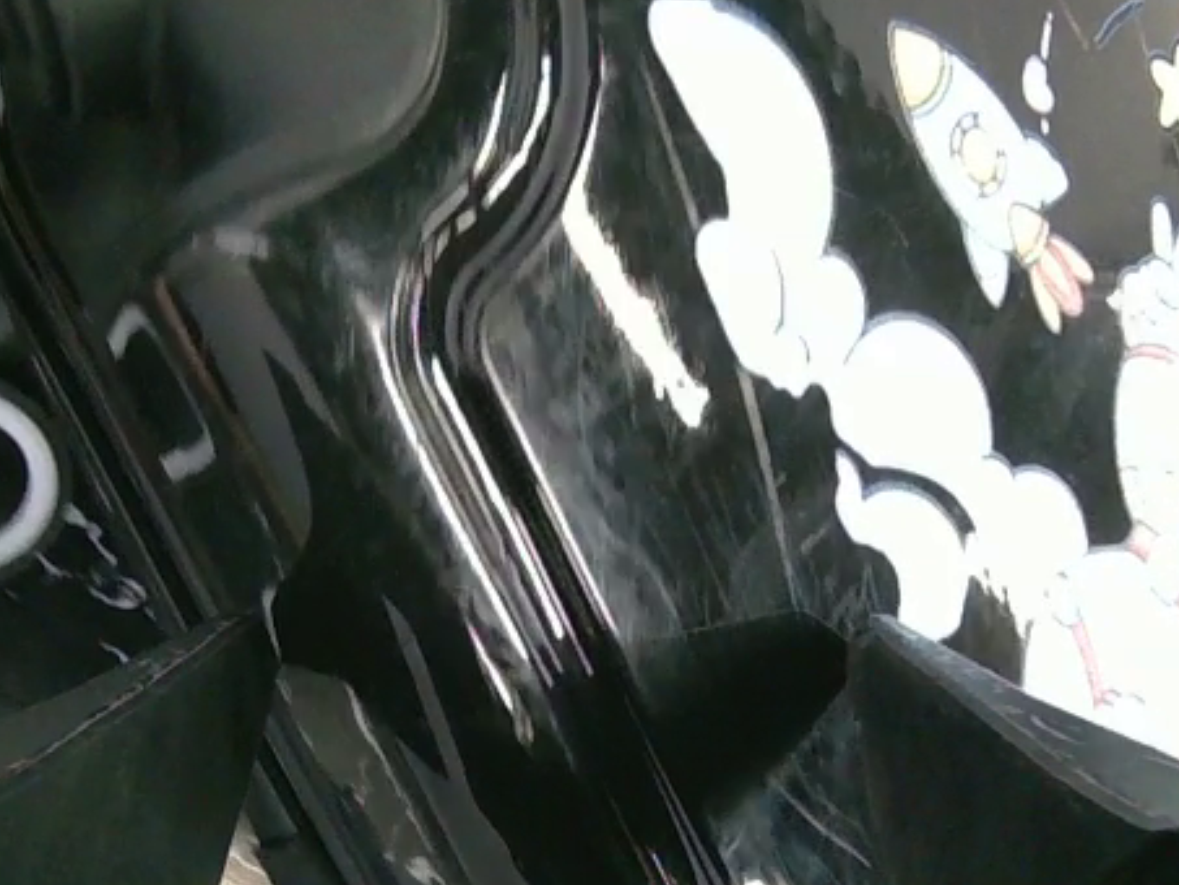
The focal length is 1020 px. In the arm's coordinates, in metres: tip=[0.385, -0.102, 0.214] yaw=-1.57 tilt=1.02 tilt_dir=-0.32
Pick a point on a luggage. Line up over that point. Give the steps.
Luggage: pixel (511, 477)
Going straight down, the gripper lands at: (553, 643)
Offset right in the image ≈ -0.012 m
Offset up in the image ≈ 0.023 m
Image right, in the arm's axes = (cos(yaw), sin(yaw)) = (cos(-1.57), sin(-1.57)) = (0.001, -1.000)
Image up, in the arm's axes = (-sin(yaw), cos(yaw)) = (1.000, 0.001)
Move = offset right · image right + offset up · image up = -0.012 · (0.001, -1.000) + 0.023 · (1.000, 0.001) = (0.023, 0.012) m
Goal = tip + move = (0.385, -0.102) + (0.023, 0.012) = (0.408, -0.090) m
Distance to move = √(0.023² + 0.012²) = 0.026 m
Lined up before the move (within 0.02 m)? 0.026 ≥ 0.02, so no
